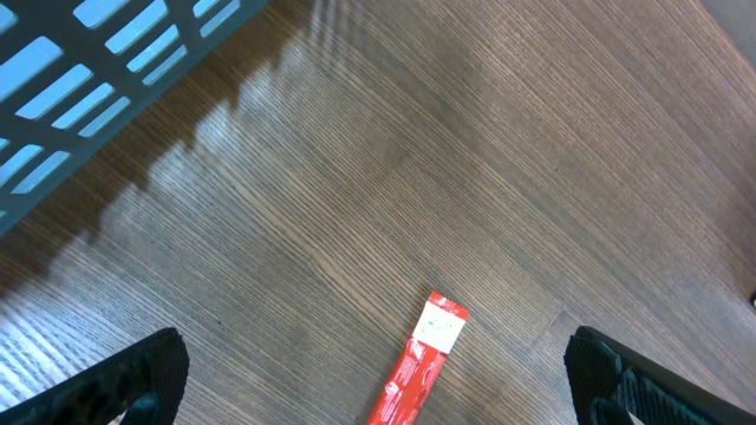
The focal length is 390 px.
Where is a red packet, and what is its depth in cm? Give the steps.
Pixel: (444, 314)
Edges: (401, 358), (437, 376)
Apparent size = √((437 - 401)² + (376 - 358)²) = 40 px
Real size ≈ 2.8 cm
Distance from the camera = focal length × real size / apparent size = 390 × 2.8 / 40 = 27.3 cm
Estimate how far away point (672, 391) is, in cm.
6.4
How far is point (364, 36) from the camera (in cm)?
25.9
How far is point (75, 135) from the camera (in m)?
0.170
